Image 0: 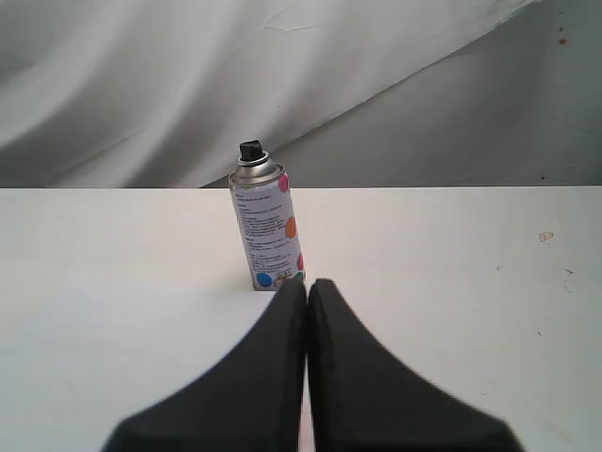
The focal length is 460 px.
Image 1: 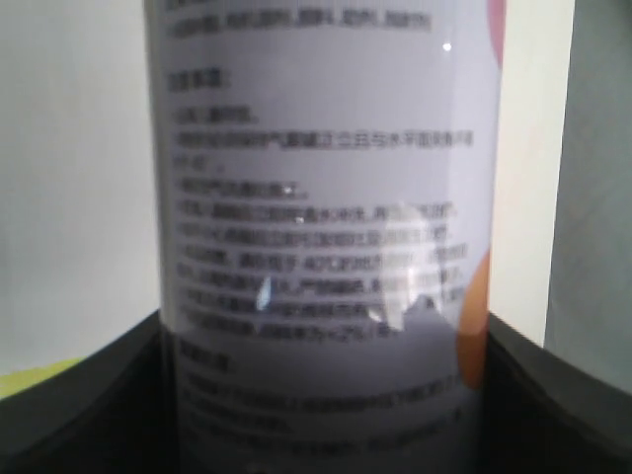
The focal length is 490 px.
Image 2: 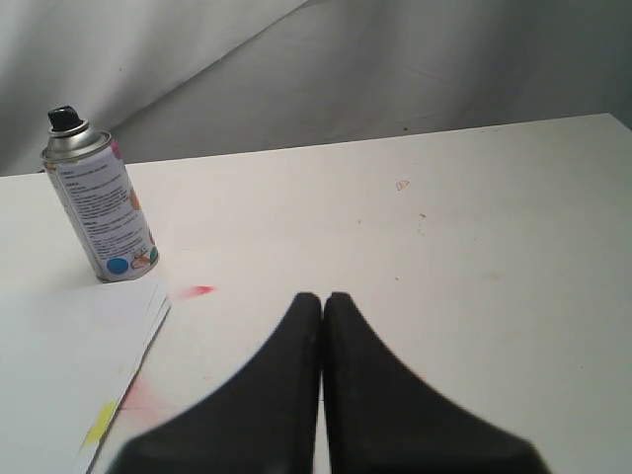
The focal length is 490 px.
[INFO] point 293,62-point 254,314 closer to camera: point 254,314
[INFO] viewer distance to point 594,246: 42.4 cm
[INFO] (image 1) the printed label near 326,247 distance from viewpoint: 7.1 cm
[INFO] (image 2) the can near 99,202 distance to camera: 41.8 cm
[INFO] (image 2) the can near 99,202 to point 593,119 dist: 59.5 cm
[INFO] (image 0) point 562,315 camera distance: 41.1 cm
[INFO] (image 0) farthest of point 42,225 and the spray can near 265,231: point 42,225
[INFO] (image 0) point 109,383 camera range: 41.8 cm
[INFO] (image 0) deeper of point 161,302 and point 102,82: point 102,82
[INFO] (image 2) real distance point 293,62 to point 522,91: 42.6 cm
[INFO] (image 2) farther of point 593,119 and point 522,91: point 522,91
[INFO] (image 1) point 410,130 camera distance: 7.2 cm
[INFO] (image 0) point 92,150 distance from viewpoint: 119.7 cm
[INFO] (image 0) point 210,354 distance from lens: 43.1 cm
